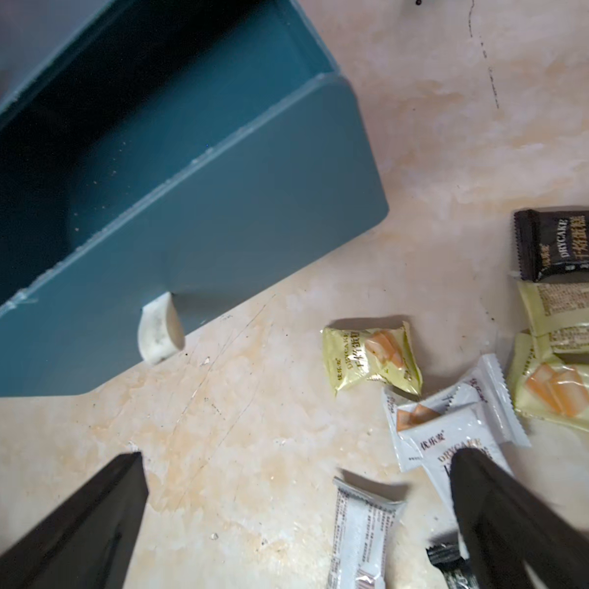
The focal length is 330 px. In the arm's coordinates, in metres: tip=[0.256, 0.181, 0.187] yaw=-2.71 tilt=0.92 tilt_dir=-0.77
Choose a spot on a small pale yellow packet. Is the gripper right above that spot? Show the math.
Small pale yellow packet: at (376, 356)
Going straight down, the gripper lands at: (395, 449)
Offset right in the picture: about -0.004 m
Offset up in the picture: about 0.060 m
Picture right, in the arm's axes = (cos(yaw), sin(yaw)) = (cos(-2.71), sin(-2.71)) = (-0.908, -0.418)
Picture up, in the arm's axes = (-sin(yaw), cos(yaw)) = (0.418, -0.908)
Move = offset right * picture right + offset up * picture up = -0.004 * (-0.908, -0.418) + 0.060 * (0.418, -0.908) = (0.029, -0.053) m
Goal = tip + move = (0.256, 0.181) + (0.029, -0.053) = (0.285, 0.128) m
Length of the move = sqrt(0.029^2 + (-0.053)^2) = 0.060 m
Lined up (within 0.02 m)? 0.060 >= 0.02, so no
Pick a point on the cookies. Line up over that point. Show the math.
Cookies: at (452, 423)
Going straight down, the gripper lands at: (395, 449)
Offset right in the picture: about 0.041 m
Offset up in the picture: about 0.017 m
Picture right, in the arm's axes = (cos(yaw), sin(yaw)) = (cos(-2.71), sin(-2.71)) = (-0.908, -0.418)
Picture up, in the arm's axes = (-sin(yaw), cos(yaw)) = (0.418, -0.908)
Move = offset right * picture right + offset up * picture up = 0.041 * (-0.908, -0.418) + 0.017 * (0.418, -0.908) = (-0.030, -0.033) m
Goal = tip + move = (0.256, 0.181) + (-0.030, -0.033) = (0.226, 0.148) m
Length of the move = sqrt((-0.030)^2 + (-0.033)^2) = 0.045 m
Lined up before the move (within 0.02 m)? 0.045 >= 0.02, so no
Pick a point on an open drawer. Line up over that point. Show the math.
Open drawer: at (175, 243)
Going straight down, the gripper lands at: (395, 449)
Offset right in the picture: about -0.033 m
Offset up in the picture: about 0.066 m
Picture right, in the arm's axes = (cos(yaw), sin(yaw)) = (cos(-2.71), sin(-2.71)) = (-0.908, -0.418)
Picture up, in the arm's axes = (-sin(yaw), cos(yaw)) = (0.418, -0.908)
Move = offset right * picture right + offset up * picture up = -0.033 * (-0.908, -0.418) + 0.066 * (0.418, -0.908) = (0.058, -0.046) m
Goal = tip + move = (0.256, 0.181) + (0.058, -0.046) = (0.314, 0.135) m
Length of the move = sqrt(0.058^2 + (-0.046)^2) = 0.074 m
Lined up before the move (within 0.02 m)? 0.074 >= 0.02, so no
